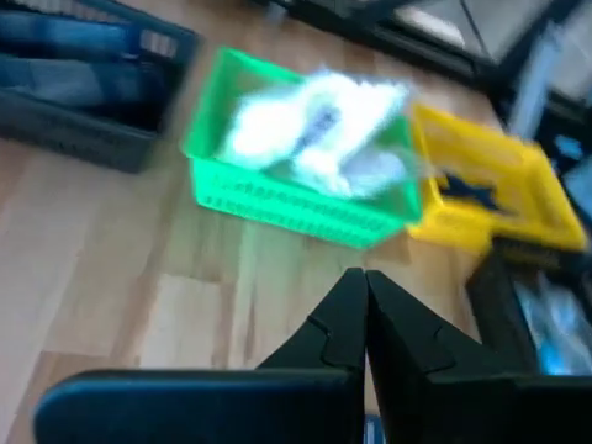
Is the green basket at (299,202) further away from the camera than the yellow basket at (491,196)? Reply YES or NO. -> NO
